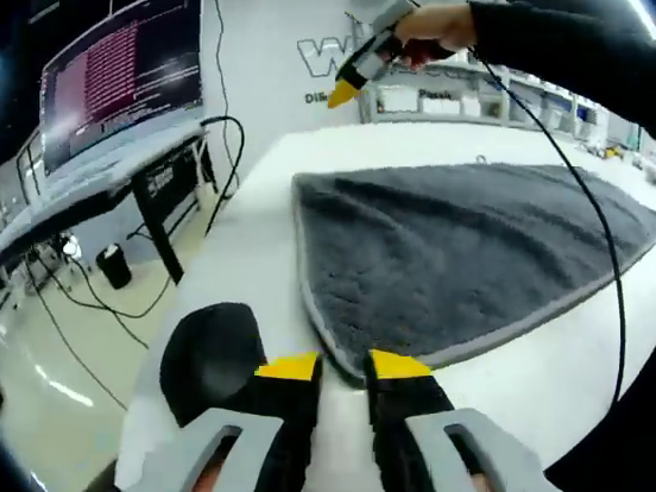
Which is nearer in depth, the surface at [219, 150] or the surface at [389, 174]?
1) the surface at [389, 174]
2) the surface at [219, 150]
1) the surface at [389, 174]
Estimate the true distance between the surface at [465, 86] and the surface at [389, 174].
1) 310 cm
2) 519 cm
1) 310 cm
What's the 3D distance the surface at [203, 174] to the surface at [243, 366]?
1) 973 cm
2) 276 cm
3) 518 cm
2) 276 cm
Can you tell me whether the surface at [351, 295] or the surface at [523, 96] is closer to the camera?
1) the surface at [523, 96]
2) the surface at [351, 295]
2) the surface at [351, 295]
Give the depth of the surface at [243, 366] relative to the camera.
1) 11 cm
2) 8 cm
1) 11 cm
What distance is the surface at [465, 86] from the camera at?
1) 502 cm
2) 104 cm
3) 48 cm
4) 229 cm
4) 229 cm
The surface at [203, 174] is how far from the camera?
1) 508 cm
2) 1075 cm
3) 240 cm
3) 240 cm
